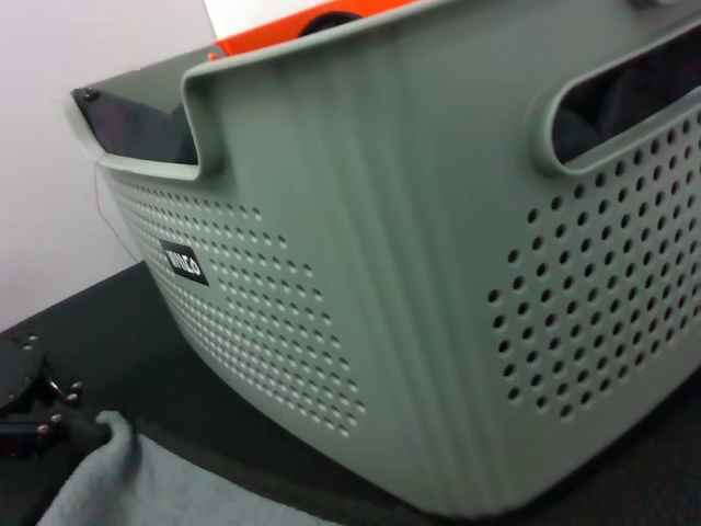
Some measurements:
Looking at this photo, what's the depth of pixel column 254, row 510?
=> 301 mm
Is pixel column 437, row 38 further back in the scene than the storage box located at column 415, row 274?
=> no
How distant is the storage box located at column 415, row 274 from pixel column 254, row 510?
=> 159 mm
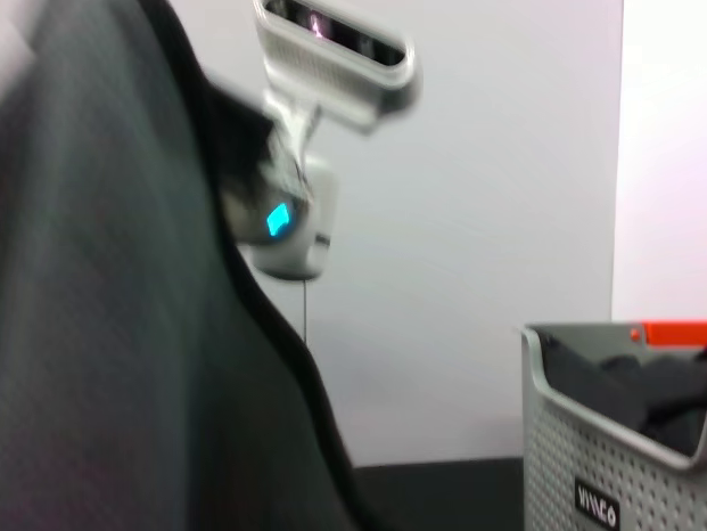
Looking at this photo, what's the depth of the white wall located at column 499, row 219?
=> 840 mm
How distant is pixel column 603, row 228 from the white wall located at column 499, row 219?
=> 134 mm
